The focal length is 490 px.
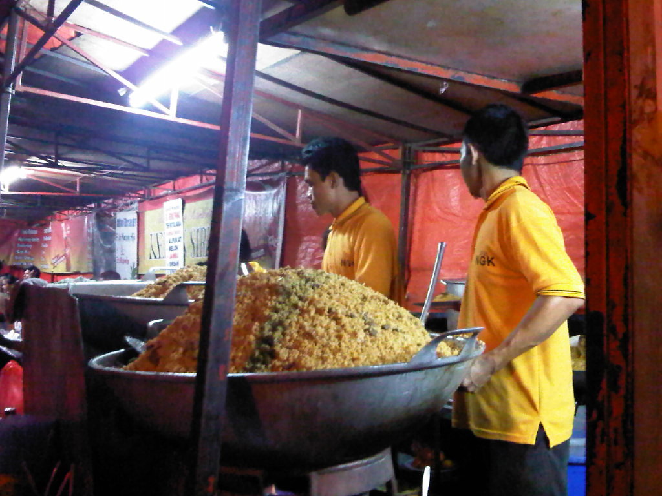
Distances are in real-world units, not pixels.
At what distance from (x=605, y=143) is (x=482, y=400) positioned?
3.23 ft

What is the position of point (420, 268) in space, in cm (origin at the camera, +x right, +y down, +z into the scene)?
(94, 22, 518)

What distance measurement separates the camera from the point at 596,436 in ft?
3.21

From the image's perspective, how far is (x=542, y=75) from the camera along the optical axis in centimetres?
298

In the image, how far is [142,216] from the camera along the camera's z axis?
10195 mm

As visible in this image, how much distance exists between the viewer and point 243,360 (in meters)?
0.93

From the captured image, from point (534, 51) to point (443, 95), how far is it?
1.25m

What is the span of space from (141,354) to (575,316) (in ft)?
10.3

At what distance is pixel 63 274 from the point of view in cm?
1349

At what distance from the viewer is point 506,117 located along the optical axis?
1753 mm

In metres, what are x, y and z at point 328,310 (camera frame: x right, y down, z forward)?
(0.00, 0.13, 1.06)

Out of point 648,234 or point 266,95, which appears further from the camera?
point 266,95

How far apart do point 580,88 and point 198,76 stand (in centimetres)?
298

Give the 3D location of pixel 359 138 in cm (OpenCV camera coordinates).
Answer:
(32, -123, 552)

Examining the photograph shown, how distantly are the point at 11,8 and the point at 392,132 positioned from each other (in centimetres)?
331

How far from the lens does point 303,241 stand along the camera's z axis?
622 cm

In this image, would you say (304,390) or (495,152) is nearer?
(304,390)

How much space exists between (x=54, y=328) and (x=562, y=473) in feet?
5.67

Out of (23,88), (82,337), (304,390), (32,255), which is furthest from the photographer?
(32,255)

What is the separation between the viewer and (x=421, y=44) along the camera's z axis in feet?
8.88

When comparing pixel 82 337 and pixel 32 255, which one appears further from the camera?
pixel 32 255

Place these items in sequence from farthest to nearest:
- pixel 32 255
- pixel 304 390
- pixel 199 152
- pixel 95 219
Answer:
pixel 32 255, pixel 95 219, pixel 199 152, pixel 304 390

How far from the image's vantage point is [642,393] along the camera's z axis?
0.94 m
